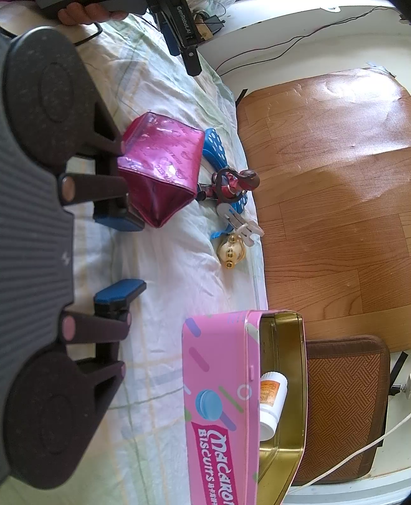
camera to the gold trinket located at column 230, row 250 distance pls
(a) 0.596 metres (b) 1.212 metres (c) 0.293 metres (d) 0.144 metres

(c)

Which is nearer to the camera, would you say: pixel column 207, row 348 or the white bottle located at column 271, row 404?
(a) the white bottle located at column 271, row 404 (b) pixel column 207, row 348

(b)

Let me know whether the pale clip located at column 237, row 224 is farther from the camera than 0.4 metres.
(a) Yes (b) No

(b)

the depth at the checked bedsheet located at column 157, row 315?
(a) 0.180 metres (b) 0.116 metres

(a)

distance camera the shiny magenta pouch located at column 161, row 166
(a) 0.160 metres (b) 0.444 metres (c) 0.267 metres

(a)

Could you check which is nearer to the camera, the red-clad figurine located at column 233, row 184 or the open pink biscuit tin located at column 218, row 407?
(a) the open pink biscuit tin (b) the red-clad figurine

(a)

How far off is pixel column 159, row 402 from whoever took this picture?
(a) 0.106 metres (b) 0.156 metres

(b)

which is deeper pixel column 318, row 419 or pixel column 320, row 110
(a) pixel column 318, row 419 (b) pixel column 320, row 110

(b)

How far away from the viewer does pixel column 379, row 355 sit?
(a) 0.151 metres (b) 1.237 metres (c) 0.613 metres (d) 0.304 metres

(d)

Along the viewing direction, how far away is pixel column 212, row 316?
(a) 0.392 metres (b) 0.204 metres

(b)

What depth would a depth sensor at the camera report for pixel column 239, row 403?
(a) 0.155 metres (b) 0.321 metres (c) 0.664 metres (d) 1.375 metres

(a)

